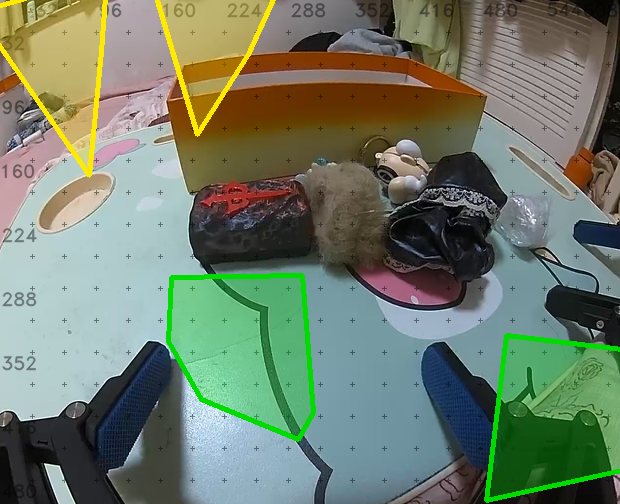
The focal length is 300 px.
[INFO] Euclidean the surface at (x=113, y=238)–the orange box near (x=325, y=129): 15.3cm.
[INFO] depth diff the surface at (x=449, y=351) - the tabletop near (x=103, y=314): -2.2cm.
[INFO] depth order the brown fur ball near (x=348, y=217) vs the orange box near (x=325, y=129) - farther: The orange box.
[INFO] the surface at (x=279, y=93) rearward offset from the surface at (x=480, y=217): 2.8cm.
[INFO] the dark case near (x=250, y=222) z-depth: 13.3cm.
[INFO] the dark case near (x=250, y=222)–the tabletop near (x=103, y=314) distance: 8.9cm.
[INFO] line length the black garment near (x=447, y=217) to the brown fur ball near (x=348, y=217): 4.7cm.
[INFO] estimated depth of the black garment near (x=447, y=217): 12.8cm.
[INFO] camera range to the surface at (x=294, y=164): 19.8cm.
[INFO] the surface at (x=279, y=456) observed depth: 8.6cm.
